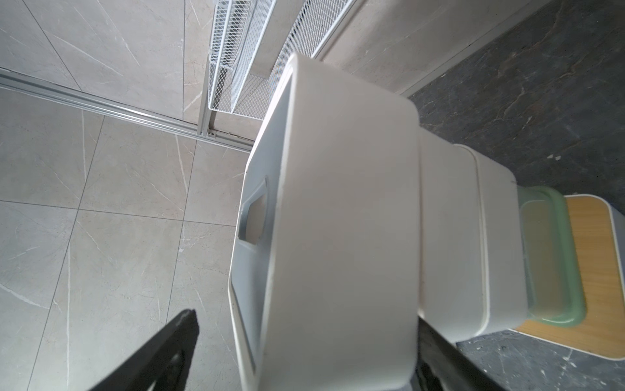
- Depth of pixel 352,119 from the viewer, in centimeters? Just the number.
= 8.4
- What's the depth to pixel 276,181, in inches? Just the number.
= 3.1
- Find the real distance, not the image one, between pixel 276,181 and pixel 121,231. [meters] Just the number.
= 0.743
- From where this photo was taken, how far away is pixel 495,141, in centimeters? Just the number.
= 34.6
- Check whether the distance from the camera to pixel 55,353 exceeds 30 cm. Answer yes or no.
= yes
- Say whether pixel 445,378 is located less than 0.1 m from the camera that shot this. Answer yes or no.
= yes
